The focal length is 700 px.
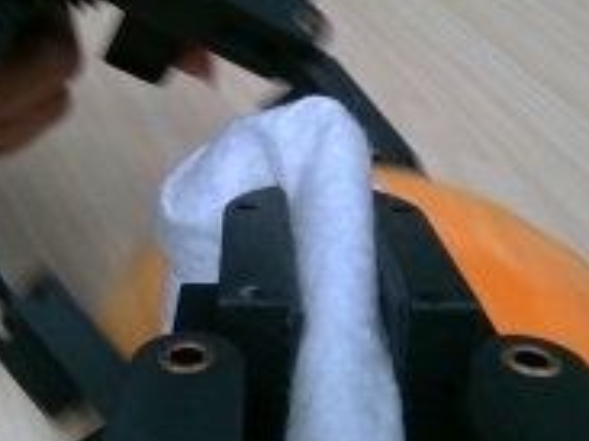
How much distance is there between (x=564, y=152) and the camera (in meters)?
0.306

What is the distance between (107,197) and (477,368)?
0.215 meters

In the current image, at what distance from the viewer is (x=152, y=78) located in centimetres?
18.0

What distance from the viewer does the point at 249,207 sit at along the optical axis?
0.311 feet

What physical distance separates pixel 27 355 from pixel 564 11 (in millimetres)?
345

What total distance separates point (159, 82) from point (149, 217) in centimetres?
8.8

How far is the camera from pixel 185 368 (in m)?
0.068

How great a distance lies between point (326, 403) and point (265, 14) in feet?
0.314

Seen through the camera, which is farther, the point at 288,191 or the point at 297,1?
the point at 297,1

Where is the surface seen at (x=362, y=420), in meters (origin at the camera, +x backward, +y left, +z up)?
(-0.074, -0.007, -0.021)

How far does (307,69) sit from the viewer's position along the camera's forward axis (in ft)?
0.507

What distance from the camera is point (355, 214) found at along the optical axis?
0.307 ft

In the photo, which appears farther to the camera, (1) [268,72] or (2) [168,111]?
(2) [168,111]

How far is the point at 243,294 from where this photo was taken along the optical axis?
7.6 cm

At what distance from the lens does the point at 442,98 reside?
32.0cm

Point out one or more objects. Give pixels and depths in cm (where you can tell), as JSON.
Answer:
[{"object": "pumpkin", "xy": [548, 291]}, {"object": "folded white wipe", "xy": [323, 226], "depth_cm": 9.2}]

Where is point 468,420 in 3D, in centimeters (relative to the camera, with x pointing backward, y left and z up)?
(-6.7, -1.6, -1.8)

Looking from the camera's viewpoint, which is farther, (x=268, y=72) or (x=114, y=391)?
(x=268, y=72)
